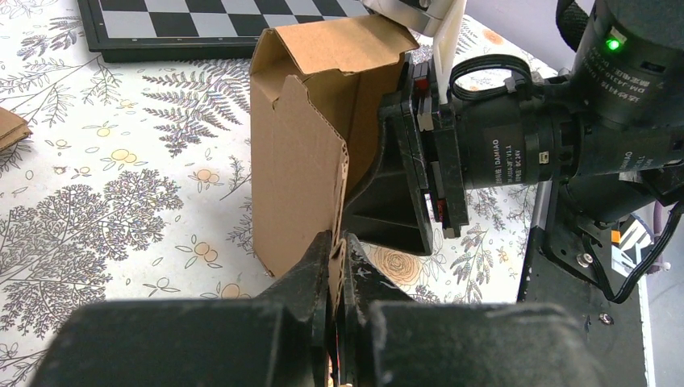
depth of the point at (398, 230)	8.9 inches
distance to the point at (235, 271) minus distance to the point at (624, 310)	-3.4 inches
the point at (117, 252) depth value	8.5 inches
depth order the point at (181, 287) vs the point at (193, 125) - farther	The point at (193, 125)
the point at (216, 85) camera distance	12.5 inches
